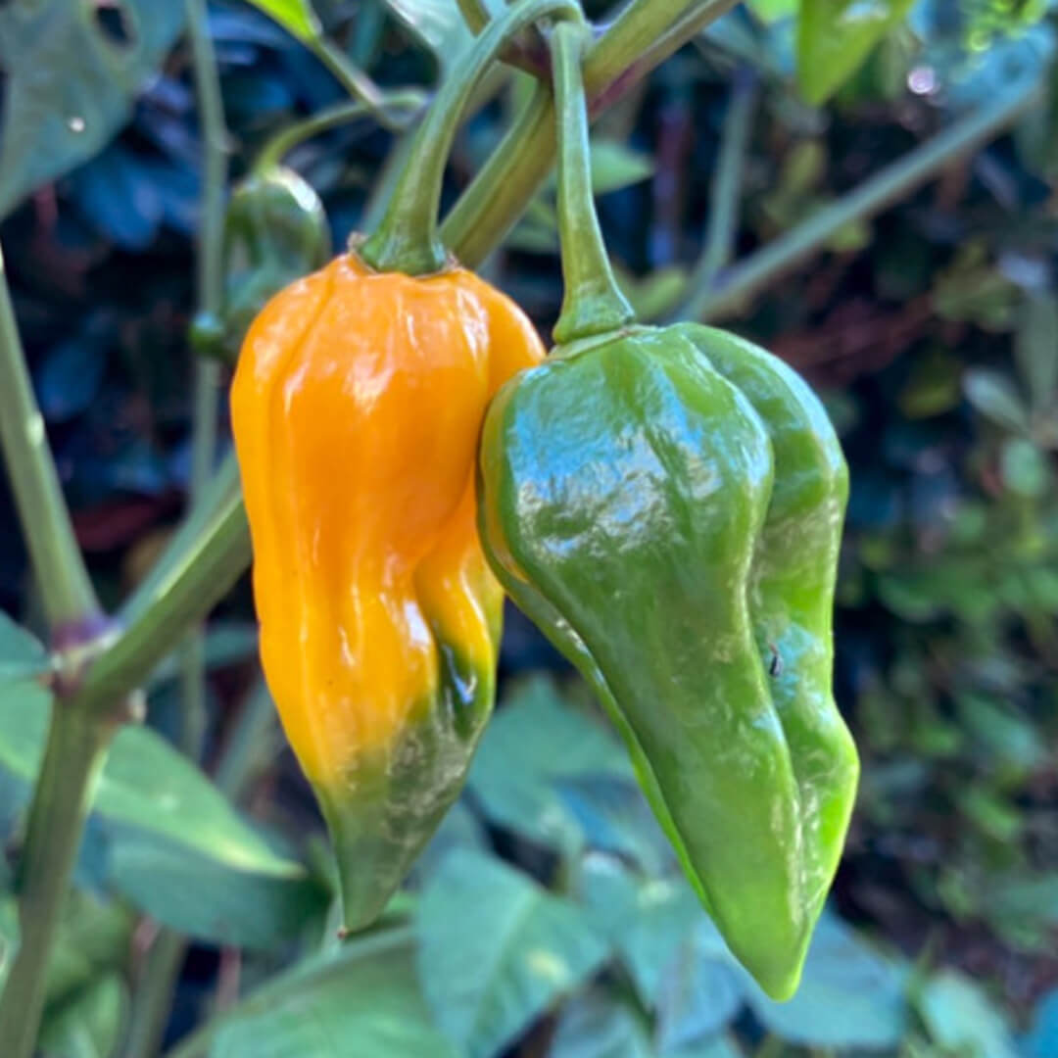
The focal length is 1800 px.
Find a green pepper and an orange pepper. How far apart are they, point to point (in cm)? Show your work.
Green pepper: at (686, 574), depth ≈ 14.3 cm
Orange pepper: at (373, 544), depth ≈ 15.5 cm
Difference in the image plane ≈ 2.6 cm
Depth difference = 15.5 − 14.3 = 1.2 cm
Straight-line distance = √(difference in the image plane² + depth difference²) = √(2.6² + 1.2²) = 2.9 cm
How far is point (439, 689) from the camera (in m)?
0.159
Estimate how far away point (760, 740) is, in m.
0.146
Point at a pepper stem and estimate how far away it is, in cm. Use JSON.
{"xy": [577, 207], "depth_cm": 14.6}
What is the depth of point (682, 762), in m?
0.145
